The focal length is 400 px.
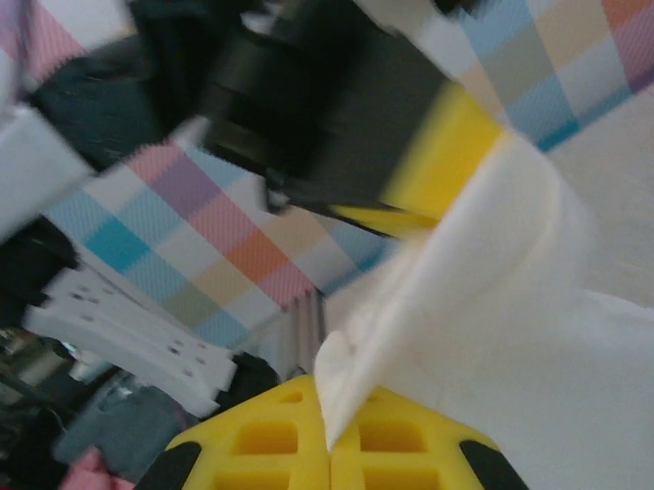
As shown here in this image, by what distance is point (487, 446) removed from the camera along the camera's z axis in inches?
2.41

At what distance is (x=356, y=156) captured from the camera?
117 mm

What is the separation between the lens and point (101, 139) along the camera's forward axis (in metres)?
0.221

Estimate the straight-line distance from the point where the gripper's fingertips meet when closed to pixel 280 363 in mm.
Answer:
584

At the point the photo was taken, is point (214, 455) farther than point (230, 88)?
No

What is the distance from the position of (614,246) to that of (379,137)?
420mm

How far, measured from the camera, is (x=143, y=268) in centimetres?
71.6

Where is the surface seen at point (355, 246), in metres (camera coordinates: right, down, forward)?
(0.059, 0.000, 0.725)

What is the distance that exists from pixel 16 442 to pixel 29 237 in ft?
9.096

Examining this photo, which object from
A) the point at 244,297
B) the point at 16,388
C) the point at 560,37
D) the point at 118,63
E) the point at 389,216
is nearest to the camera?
the point at 389,216

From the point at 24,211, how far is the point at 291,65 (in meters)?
0.258

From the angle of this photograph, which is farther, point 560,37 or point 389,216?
point 560,37

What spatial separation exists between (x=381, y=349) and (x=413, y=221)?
0.139 feet

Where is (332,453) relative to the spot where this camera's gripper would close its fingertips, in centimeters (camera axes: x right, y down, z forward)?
(0.0, -0.3, -3.2)

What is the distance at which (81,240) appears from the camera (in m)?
0.680

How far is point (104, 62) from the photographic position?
0.206 meters

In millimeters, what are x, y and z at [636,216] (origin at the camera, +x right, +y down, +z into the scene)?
(335, -31, 424)

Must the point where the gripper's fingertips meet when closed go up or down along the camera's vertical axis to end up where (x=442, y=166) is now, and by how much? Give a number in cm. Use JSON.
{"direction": "up", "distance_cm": 5.5}

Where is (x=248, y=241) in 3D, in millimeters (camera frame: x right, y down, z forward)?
(-128, -9, 702)

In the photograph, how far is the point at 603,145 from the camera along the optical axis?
0.532m

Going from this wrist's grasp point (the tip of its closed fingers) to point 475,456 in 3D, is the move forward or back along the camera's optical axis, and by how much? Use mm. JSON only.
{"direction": "back", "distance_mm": 34}

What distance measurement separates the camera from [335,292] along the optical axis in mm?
701

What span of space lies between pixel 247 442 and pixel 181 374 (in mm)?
359

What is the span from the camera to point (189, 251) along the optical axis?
70.4 cm

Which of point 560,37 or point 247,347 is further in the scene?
point 247,347

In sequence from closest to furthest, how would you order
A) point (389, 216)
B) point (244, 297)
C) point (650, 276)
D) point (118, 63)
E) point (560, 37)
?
1. point (389, 216)
2. point (118, 63)
3. point (650, 276)
4. point (560, 37)
5. point (244, 297)

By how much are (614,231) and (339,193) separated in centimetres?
43.8
